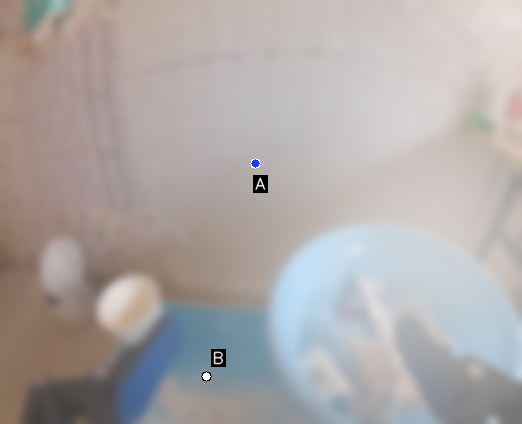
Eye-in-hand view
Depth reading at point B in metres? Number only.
0.226
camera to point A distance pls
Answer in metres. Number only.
0.637
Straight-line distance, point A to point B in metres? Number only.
0.507
